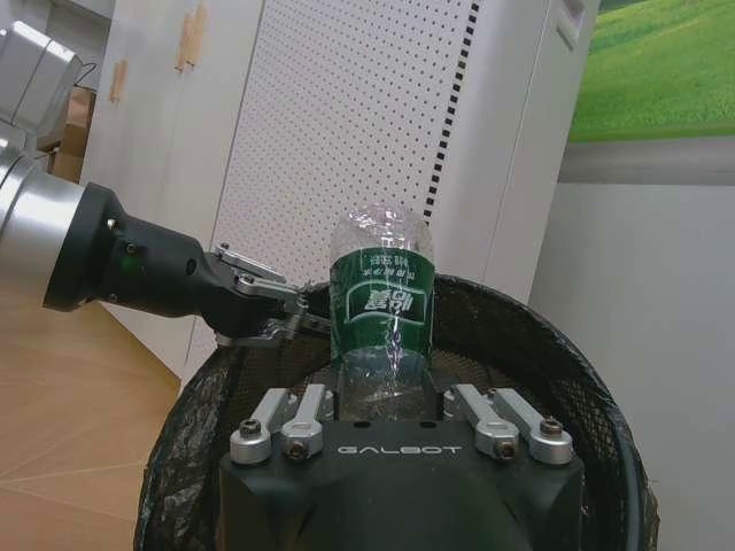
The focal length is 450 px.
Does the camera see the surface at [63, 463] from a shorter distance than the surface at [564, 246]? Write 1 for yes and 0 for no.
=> 1
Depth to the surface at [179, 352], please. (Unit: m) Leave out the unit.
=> 1.021
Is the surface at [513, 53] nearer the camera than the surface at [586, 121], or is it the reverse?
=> surface at [513, 53]
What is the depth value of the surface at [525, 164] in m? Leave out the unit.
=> 0.625
